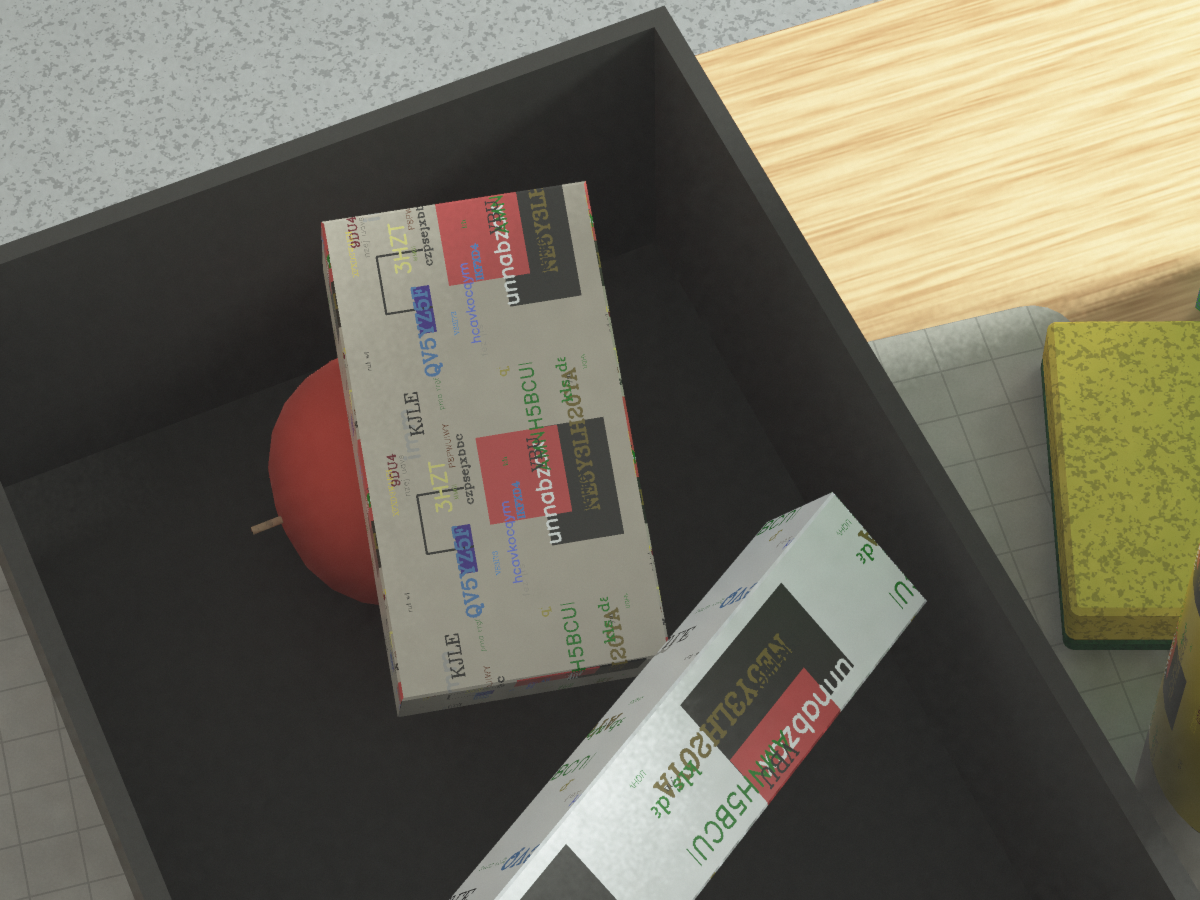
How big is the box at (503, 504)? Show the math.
Actual size: about 14.6 cm
Edges: (453, 202), (535, 693)
Size in pixels = sqrt((535 - 453)^2 + (693 - 202)^2) = 498 px
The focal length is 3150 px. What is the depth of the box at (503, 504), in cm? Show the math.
Depth = focal length * actual size / size in pixels = 3150 * 14.6 / 498 = 92.3 cm
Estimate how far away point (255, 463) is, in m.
1.07
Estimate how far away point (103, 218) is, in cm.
97.7
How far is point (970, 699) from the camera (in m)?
0.96
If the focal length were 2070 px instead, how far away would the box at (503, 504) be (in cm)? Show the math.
Depth = focal length * actual size / size in pixels = 2070 * 14.6 / 498 = 60.7 cm
